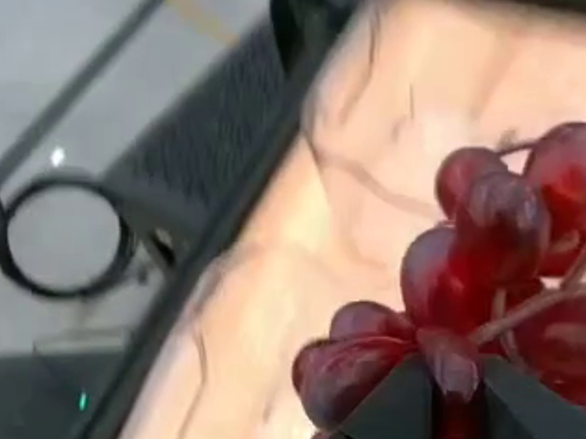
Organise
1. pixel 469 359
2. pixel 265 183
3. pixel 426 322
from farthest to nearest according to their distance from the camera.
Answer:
pixel 265 183, pixel 426 322, pixel 469 359

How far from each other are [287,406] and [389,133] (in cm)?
21.5

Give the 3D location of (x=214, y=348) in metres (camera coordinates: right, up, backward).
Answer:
(-0.046, -0.078, -0.370)

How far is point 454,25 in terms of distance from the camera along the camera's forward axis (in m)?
0.51

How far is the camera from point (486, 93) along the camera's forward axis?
0.46 m

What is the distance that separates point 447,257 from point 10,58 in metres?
2.18

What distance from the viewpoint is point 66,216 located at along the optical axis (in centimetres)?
163.5

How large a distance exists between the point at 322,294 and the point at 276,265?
39 millimetres

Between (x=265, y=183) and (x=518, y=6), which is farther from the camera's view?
(x=518, y=6)

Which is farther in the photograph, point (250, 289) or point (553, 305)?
point (250, 289)

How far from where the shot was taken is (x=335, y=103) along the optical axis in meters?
0.46

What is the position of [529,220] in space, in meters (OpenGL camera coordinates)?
(0.044, 0.000, -0.107)

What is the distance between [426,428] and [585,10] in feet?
1.71

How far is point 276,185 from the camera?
435mm

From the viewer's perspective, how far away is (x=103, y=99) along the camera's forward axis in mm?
1875

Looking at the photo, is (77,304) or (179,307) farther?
(77,304)

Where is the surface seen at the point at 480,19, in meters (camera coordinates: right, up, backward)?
(0.161, 0.171, -0.511)

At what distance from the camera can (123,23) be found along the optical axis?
2.08 meters

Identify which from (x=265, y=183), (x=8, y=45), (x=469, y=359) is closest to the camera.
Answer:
(x=469, y=359)

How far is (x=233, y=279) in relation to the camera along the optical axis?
396 mm

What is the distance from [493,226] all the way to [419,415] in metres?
0.04

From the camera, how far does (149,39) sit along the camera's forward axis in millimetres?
2012

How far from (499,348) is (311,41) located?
1.381 ft
